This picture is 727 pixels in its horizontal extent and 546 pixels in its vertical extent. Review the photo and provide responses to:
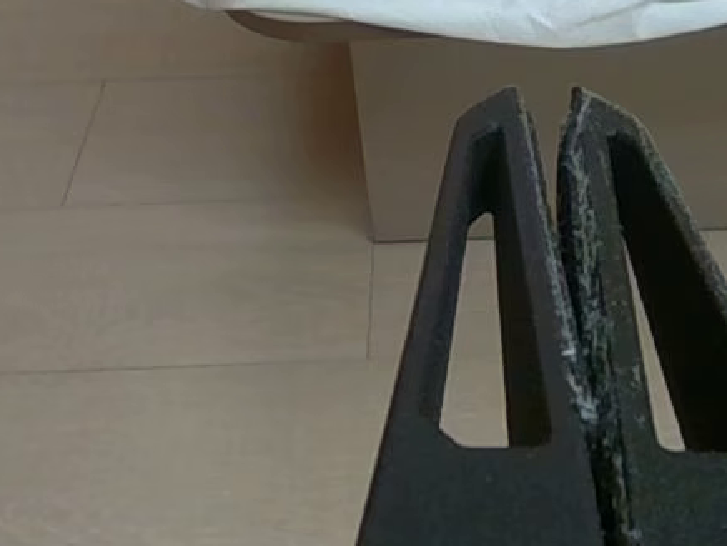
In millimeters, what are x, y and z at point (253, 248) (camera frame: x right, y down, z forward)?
(-100, -24, 1019)

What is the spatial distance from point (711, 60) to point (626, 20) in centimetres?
17.3

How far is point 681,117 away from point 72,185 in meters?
0.596

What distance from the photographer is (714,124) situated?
34.84 inches

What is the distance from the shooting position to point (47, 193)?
1.095 m

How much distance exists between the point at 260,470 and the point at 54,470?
161mm

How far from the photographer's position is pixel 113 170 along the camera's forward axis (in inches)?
43.67

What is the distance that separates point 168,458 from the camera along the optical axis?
0.878 m

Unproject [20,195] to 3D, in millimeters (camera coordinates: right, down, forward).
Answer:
(-334, -79, 1099)

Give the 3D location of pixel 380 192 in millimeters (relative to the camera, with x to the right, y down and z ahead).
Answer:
(16, -72, 952)

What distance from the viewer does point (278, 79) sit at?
3.892 feet

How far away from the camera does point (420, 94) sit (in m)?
0.867

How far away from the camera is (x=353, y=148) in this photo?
1097 mm

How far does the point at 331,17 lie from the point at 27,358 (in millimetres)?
431

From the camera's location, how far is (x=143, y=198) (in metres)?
1.079

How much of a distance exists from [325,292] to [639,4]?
1.327 feet

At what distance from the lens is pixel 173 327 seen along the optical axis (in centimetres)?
96.7
